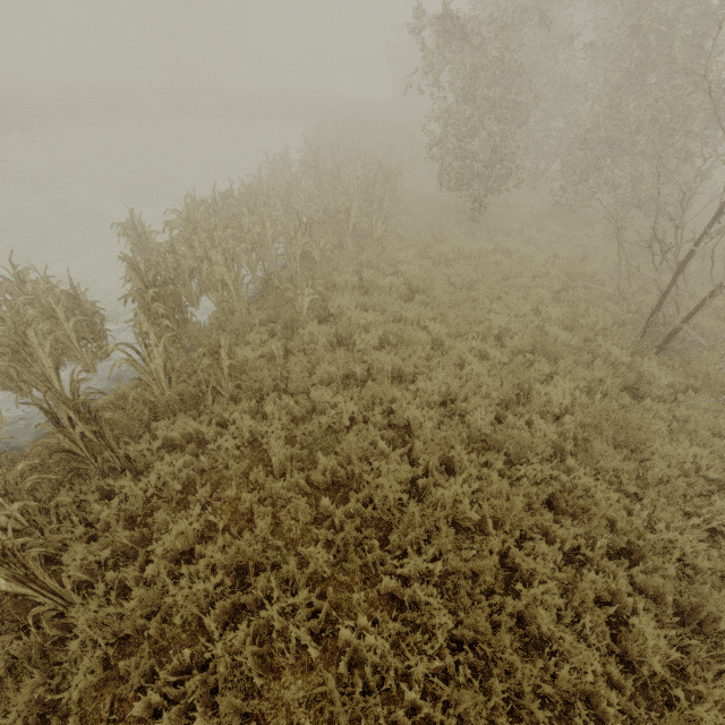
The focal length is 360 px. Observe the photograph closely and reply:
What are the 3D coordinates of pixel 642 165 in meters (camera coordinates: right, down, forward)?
(8.05, -5.65, 10.41)

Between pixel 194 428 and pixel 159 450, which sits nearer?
pixel 159 450

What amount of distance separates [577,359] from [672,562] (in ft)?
12.4

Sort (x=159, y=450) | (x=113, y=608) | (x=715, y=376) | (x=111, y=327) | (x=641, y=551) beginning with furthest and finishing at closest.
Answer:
(x=111, y=327), (x=715, y=376), (x=159, y=450), (x=641, y=551), (x=113, y=608)

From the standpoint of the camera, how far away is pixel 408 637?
380cm

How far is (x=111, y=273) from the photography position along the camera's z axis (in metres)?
10.6

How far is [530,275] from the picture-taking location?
31.5 feet

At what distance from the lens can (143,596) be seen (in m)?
3.71

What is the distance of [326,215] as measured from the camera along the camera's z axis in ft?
34.9

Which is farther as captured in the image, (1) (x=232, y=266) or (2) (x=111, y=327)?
(2) (x=111, y=327)

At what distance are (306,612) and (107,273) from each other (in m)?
11.0

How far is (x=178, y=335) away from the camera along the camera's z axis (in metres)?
6.73

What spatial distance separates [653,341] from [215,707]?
29.3 feet

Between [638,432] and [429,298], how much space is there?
4592 mm

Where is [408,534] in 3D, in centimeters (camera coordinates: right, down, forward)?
(56, 209, 441)

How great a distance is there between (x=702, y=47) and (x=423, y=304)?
9.23m

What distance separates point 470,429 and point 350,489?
213 cm

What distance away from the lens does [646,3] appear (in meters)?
9.47

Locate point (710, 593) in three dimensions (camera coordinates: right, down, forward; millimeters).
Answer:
(3827, 2533, 3982)

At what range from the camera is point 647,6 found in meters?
9.00

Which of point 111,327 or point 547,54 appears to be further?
point 547,54

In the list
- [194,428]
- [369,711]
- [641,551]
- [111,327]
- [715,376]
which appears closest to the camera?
[369,711]

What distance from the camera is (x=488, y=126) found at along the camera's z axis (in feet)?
33.6
